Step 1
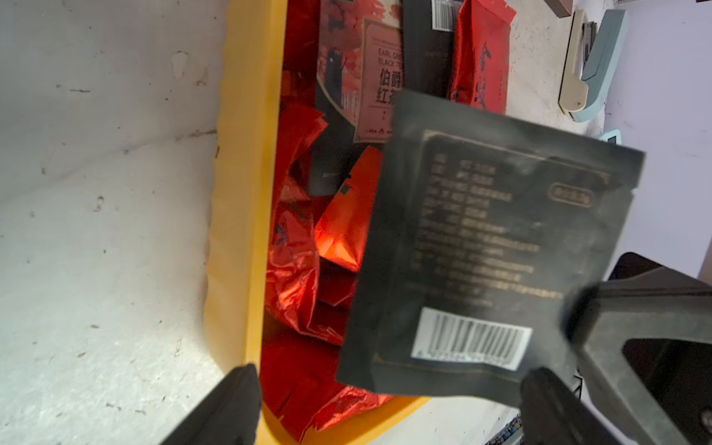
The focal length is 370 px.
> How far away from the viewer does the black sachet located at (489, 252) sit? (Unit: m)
0.111 metres
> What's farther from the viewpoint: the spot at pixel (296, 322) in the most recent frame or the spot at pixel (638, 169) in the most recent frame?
The spot at pixel (296, 322) in the most recent frame
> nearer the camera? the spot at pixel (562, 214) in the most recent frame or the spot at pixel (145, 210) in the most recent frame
The spot at pixel (562, 214) in the most recent frame
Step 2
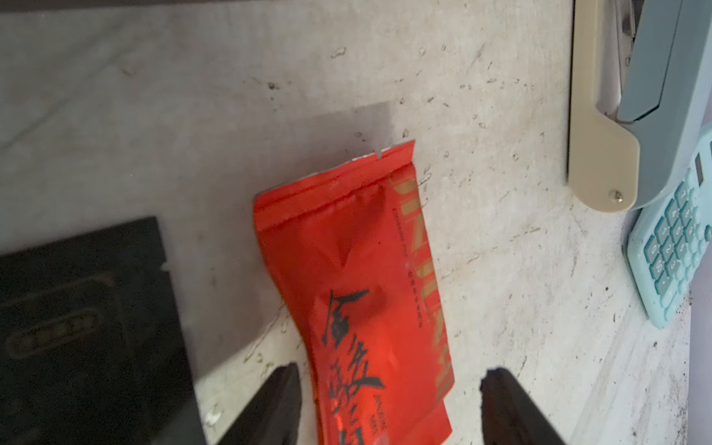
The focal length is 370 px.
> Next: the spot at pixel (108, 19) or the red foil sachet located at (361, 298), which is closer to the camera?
The spot at pixel (108, 19)
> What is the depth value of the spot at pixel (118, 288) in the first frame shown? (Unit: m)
0.167 metres
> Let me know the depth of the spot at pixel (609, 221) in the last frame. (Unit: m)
0.246 metres
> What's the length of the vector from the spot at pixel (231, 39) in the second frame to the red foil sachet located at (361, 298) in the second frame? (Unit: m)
0.073 metres
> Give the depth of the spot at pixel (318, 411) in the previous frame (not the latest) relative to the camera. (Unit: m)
0.167 metres
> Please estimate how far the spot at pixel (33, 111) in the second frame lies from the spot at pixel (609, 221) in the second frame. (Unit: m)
0.293 metres
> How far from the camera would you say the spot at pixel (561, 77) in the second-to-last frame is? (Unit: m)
0.485 metres
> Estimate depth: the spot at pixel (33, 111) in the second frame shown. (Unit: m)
0.080 metres
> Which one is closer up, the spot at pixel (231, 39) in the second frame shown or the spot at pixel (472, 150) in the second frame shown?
The spot at pixel (231, 39) in the second frame shown
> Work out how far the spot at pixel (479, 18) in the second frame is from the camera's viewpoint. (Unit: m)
0.143 metres
